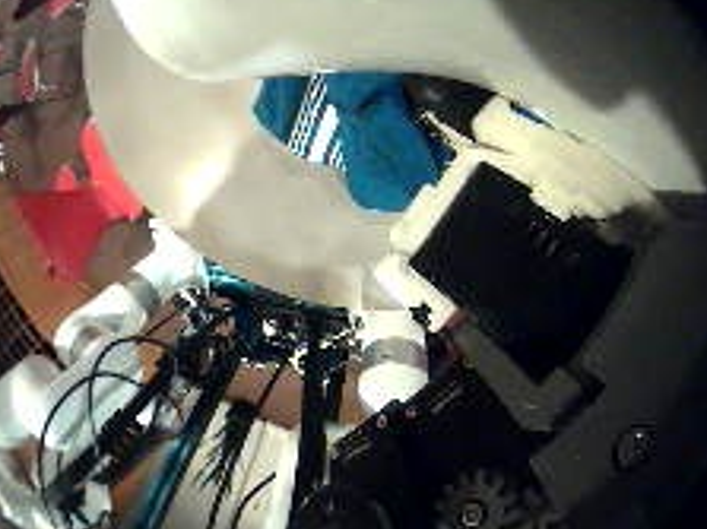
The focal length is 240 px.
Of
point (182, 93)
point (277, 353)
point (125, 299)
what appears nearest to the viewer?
point (182, 93)

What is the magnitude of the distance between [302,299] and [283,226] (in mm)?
128

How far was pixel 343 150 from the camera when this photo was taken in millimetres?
204

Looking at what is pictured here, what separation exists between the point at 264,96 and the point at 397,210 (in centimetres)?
17.4

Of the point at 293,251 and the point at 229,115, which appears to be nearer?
the point at 229,115

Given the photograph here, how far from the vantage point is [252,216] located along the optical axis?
11.94 inches

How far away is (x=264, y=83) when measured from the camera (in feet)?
0.57

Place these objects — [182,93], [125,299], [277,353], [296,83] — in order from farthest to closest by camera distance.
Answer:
[277,353]
[125,299]
[182,93]
[296,83]

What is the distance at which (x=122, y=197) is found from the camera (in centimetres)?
73.4

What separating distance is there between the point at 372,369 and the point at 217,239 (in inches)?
11.55

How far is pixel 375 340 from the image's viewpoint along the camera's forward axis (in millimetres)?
338

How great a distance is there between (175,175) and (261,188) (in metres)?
0.14

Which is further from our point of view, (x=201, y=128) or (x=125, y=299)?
(x=125, y=299)

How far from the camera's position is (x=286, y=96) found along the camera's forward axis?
17.7cm

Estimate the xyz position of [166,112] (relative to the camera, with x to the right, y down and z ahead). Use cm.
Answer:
(-24.6, -20.4, 22.5)

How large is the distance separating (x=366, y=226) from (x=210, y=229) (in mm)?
233

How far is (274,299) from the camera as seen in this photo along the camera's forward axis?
0.50m

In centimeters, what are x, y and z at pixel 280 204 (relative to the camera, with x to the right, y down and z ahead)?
(-9.1, -7.6, 28.9)

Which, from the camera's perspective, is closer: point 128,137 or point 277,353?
point 128,137

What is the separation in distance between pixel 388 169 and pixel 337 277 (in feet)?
0.58

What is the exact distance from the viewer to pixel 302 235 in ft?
1.02

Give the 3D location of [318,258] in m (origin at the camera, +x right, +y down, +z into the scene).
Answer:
(-0.047, -0.008, 0.328)

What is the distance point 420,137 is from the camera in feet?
0.56
